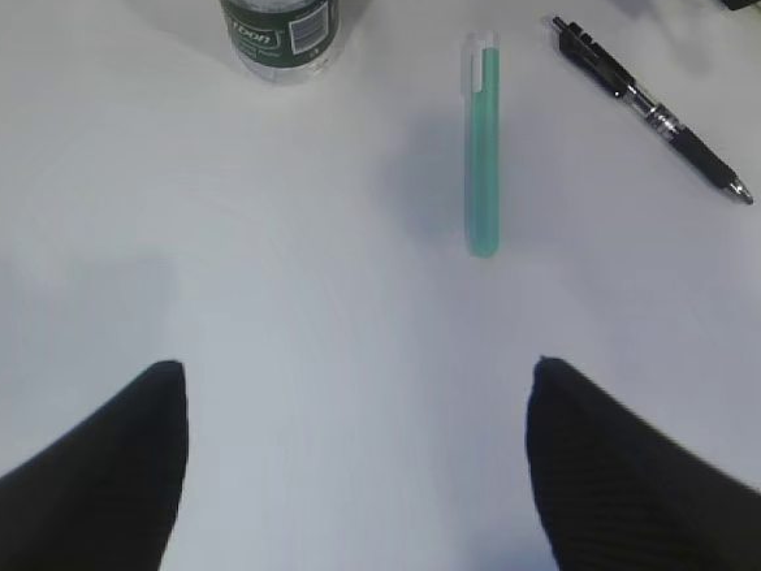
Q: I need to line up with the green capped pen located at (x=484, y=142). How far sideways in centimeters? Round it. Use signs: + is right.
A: 7
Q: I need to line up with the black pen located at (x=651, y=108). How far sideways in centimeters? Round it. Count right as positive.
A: 16
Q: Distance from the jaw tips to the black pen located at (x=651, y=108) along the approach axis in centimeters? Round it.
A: 26
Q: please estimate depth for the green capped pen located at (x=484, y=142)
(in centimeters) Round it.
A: 35
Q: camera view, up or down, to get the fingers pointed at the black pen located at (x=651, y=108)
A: up
